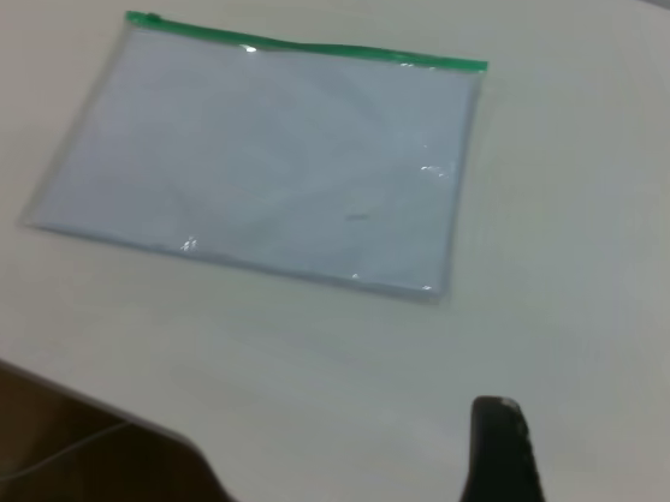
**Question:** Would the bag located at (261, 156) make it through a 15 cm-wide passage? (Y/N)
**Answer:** N

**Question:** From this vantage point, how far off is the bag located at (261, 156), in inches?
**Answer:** The bag located at (261, 156) sits about 23.2 in away.

